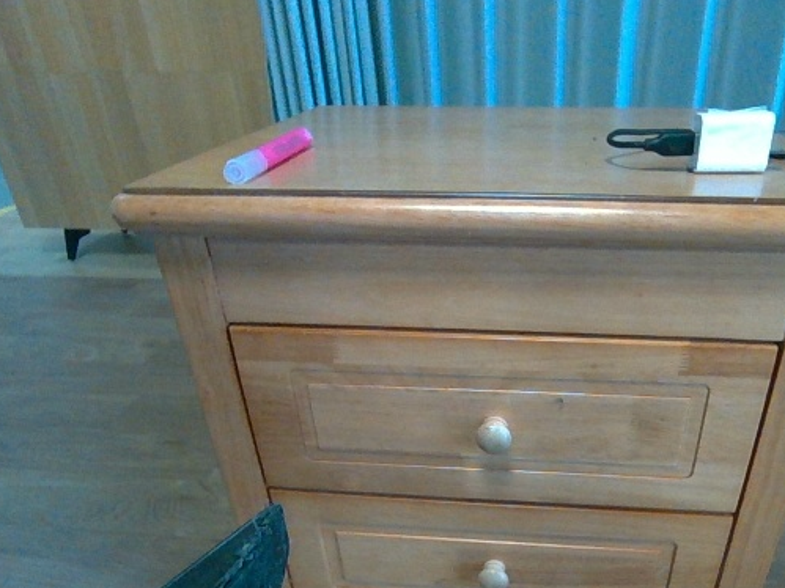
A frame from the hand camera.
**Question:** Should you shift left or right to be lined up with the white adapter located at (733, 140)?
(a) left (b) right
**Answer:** (b)

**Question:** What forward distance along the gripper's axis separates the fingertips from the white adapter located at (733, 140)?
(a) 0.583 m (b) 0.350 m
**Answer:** (b)

